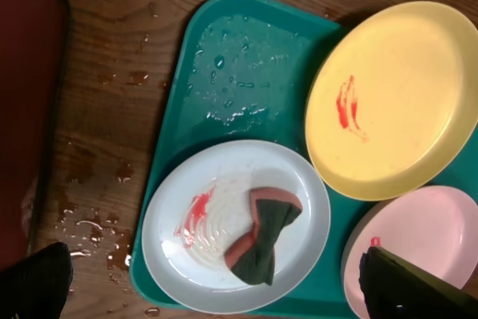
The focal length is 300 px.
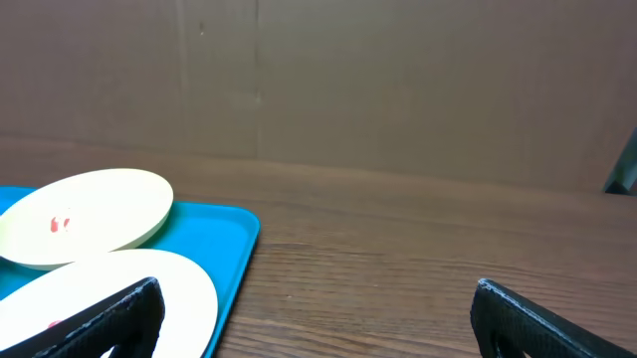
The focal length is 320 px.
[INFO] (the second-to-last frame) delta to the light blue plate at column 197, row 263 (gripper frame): Left by 2 cm / down by 17 cm / forward by 16 cm
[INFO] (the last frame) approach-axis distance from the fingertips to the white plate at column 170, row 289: 16 cm
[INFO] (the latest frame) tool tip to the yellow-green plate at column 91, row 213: 44 cm
